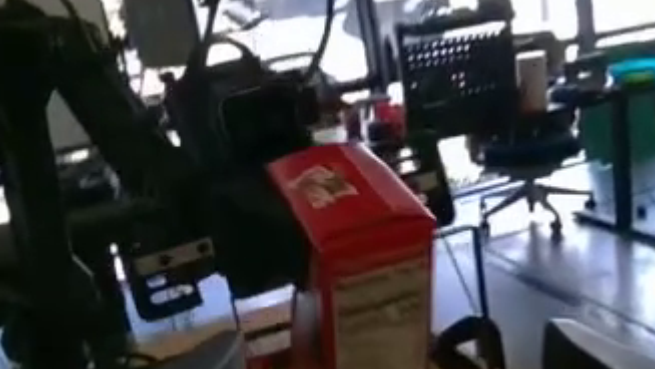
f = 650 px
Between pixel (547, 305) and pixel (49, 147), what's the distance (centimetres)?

Roughly 249.7cm.

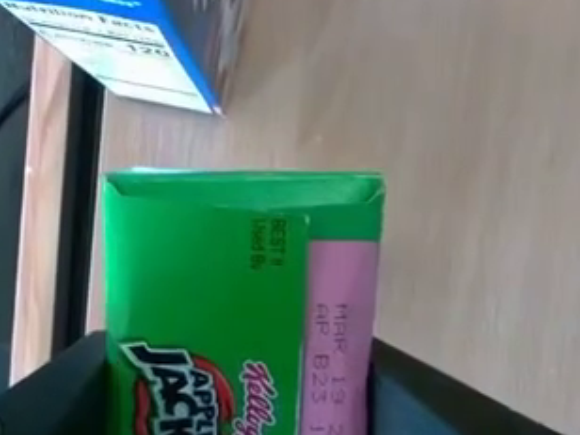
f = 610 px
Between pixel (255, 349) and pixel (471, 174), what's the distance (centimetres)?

Roughly 15.5cm.

